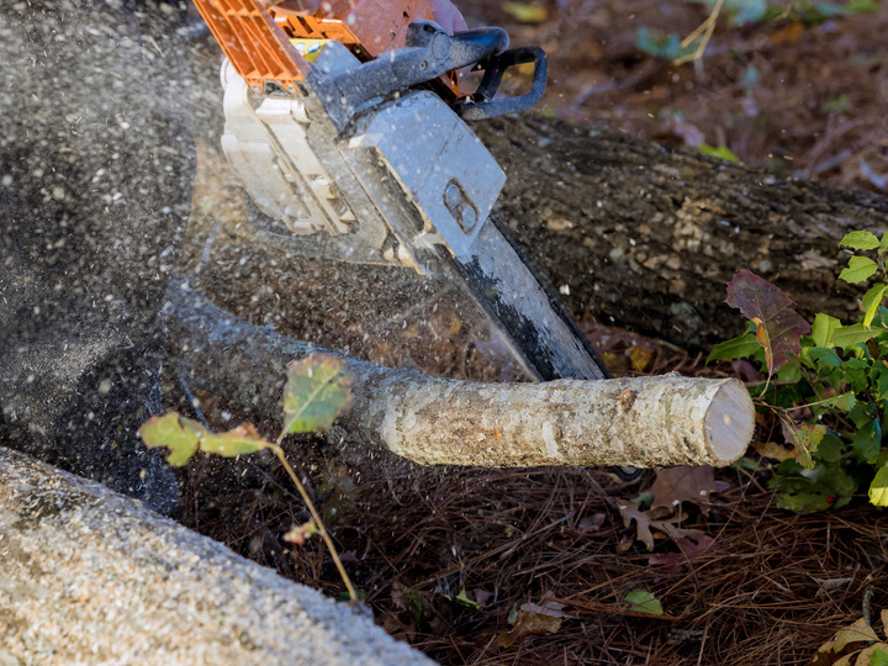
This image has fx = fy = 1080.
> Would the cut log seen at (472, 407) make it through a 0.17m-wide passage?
yes
